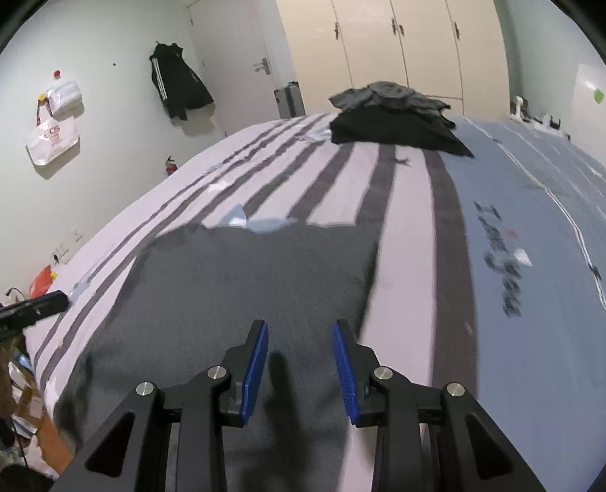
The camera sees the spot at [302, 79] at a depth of 147 cm.
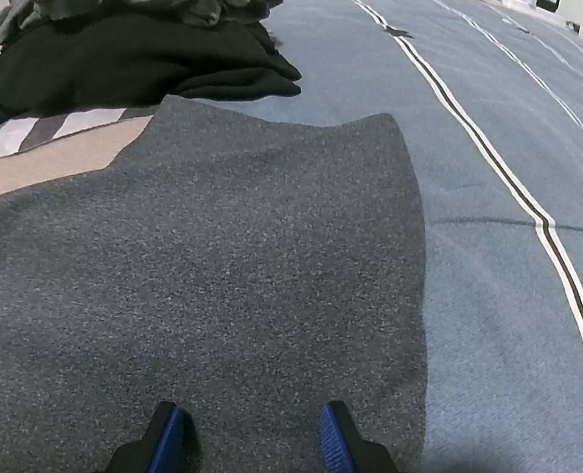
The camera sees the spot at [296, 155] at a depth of 18 cm.
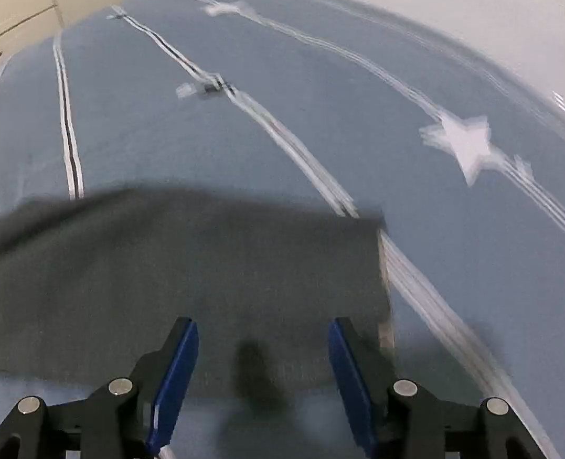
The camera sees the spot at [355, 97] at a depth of 30 cm.
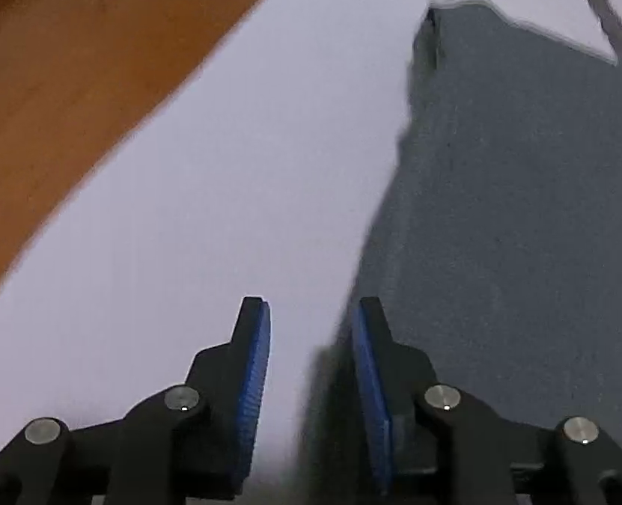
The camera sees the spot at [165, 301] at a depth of 15 cm.
